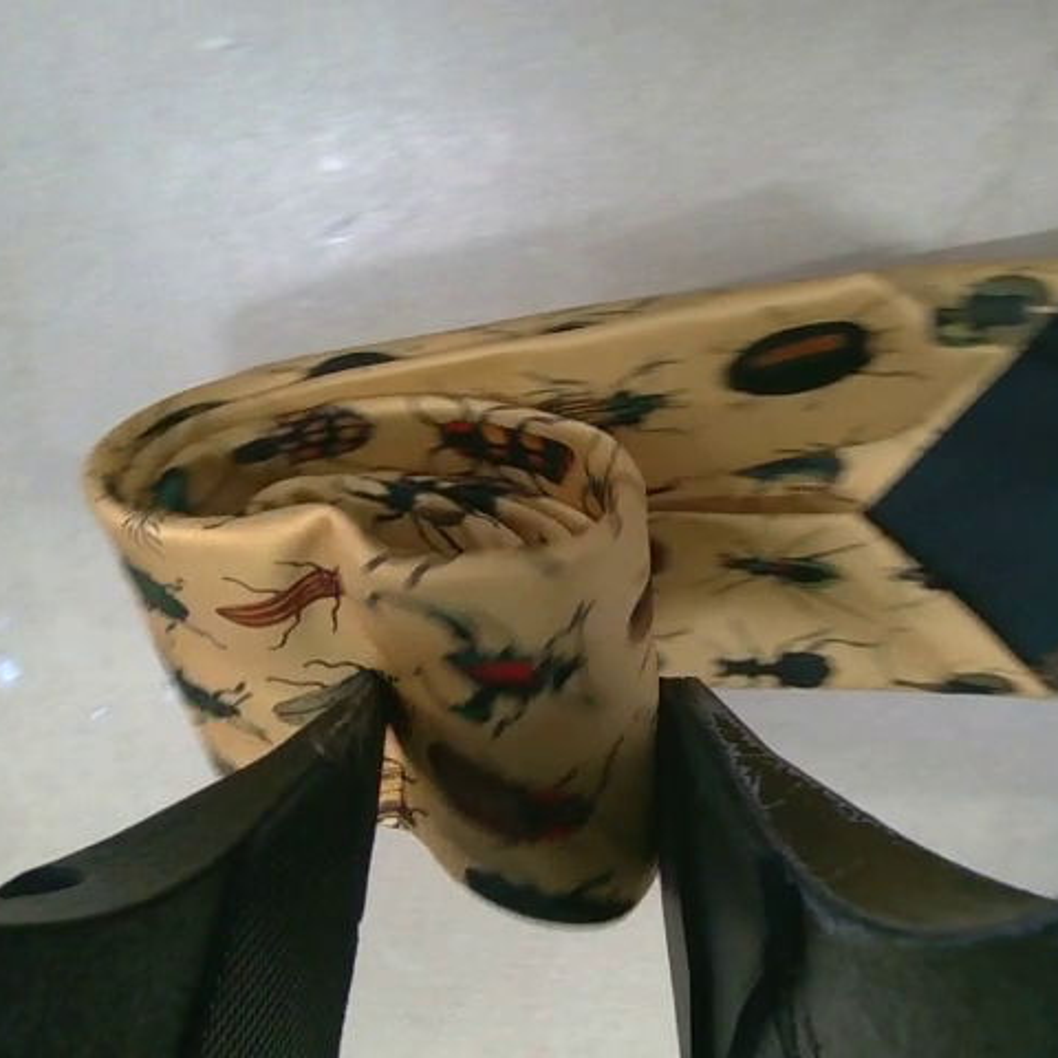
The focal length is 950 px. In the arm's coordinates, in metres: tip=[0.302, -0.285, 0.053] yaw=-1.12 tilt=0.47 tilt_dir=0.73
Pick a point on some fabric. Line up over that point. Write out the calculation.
Fabric: at (878, 479)
Spot straight below the gripper: (535, 698)
Offset right in the picture ≈ 0.053 m
Offset up in the picture ≈ 0.030 m
Picture right, in the arm's axes = (cos(yaw), sin(yaw)) = (cos(-1.12), sin(-1.12)) = (0.436, -0.900)
Picture up, in the arm's axes = (-sin(yaw), cos(yaw)) = (0.900, 0.436)
Move = offset right × picture right + offset up × picture up = 0.053 × (0.436, -0.900) + 0.030 × (0.900, 0.436) = (0.050, -0.035) m
New position = tip + move = (0.302, -0.285) + (0.050, -0.035) = (0.352, -0.320) m
Length of the move = √(0.050² + (-0.035)²) = 0.061 m
Lined up before the move (within 0.02 m)? 0.061 ≥ 0.02, so no
